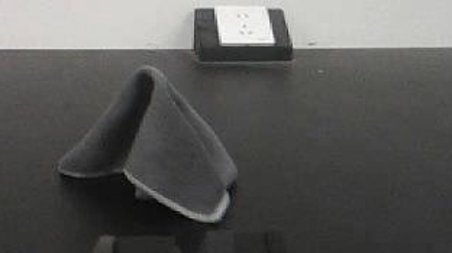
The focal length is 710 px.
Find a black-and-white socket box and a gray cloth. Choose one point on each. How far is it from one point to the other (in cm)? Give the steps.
Black-and-white socket box: at (242, 33), depth: about 109.9 cm
Gray cloth: at (160, 148), depth: about 59.0 cm
Gap across the image: about 18.3 cm
Depth gap = 109.9 - 59.0 = 50.9 cm
Total distance = sqrt(gap across the image^2 + depth gap^2) = sqrt(18.3^2 + 50.9^2) = 54.1 cm
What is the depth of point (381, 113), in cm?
86.1
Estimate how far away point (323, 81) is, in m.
0.99
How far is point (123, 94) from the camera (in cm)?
62.8
